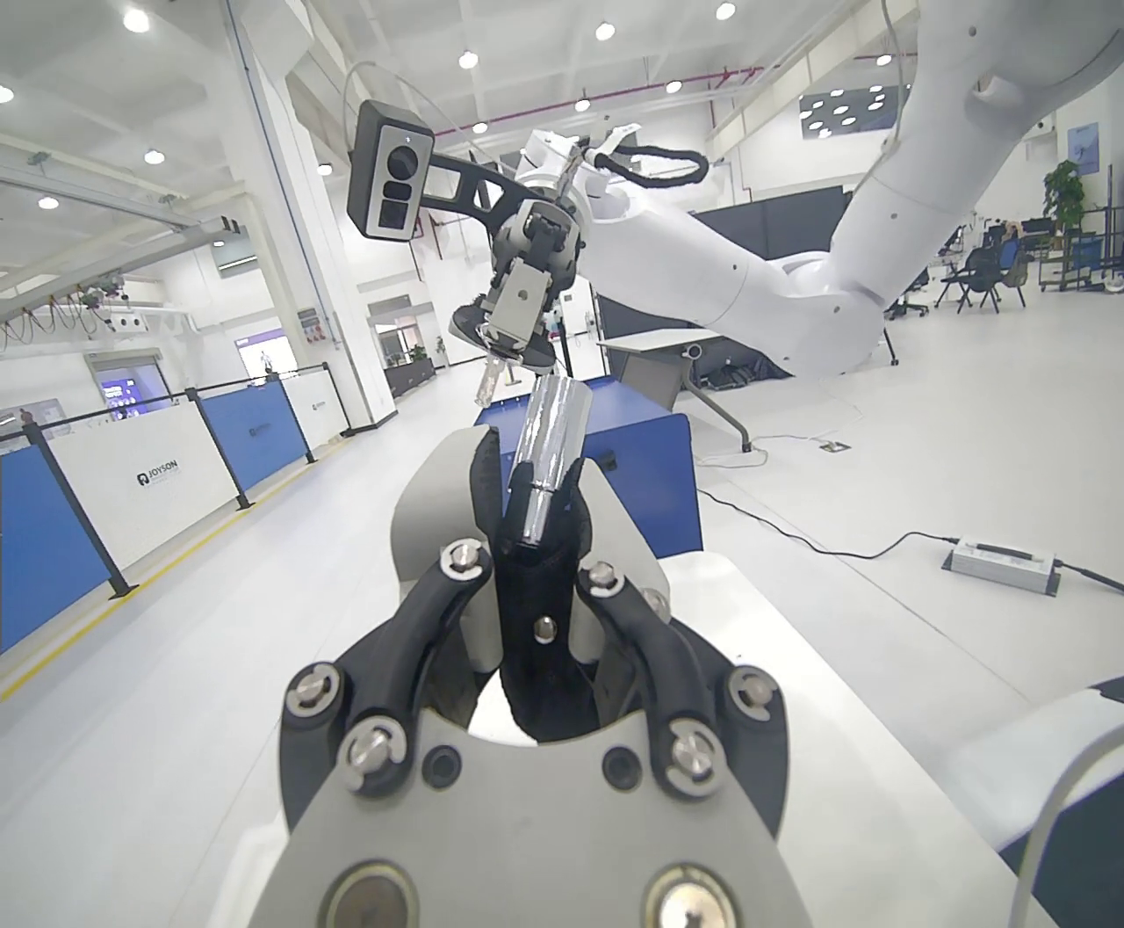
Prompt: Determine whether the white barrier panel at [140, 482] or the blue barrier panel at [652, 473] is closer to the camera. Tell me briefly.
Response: Pretty sure it's the blue barrier panel.

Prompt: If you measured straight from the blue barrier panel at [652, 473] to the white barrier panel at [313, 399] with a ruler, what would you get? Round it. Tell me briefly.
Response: Around 5.96 m.

